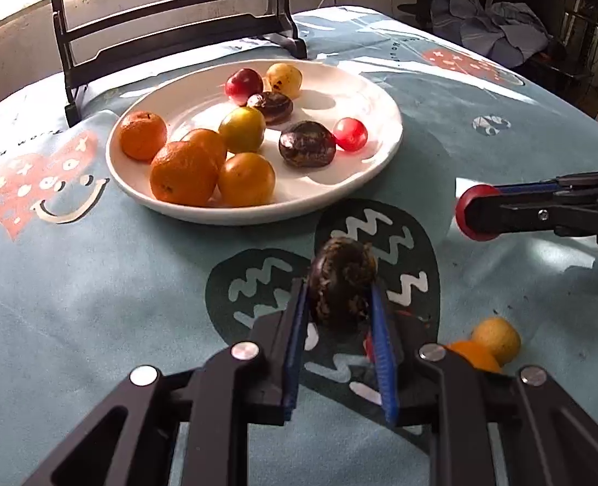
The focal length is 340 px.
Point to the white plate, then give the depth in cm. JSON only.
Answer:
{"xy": [380, 113], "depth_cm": 28.1}

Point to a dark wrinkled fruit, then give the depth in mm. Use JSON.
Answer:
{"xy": [342, 287], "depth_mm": 125}

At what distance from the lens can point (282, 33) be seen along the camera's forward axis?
1.532ft

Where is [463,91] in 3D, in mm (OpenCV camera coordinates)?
(197, -181, 340)

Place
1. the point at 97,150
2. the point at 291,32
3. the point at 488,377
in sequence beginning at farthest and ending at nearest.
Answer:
the point at 291,32 → the point at 97,150 → the point at 488,377

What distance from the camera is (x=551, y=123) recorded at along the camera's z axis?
0.31 meters

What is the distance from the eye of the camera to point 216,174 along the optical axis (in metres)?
0.21

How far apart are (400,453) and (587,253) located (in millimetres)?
202

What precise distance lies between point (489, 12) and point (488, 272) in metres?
1.33

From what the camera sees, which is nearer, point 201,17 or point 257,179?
point 257,179

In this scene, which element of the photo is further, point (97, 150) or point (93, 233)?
point (97, 150)

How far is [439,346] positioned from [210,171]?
0.559 ft

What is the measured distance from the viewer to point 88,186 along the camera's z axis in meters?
0.26

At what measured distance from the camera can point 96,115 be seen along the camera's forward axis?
31.9 centimetres

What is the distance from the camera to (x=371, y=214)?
0.747 feet

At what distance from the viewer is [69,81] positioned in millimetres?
327

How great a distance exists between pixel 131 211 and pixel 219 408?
8.35 inches

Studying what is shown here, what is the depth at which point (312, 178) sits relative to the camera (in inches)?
9.71

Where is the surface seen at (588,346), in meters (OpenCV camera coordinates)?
(0.179, 0.074, 0.147)
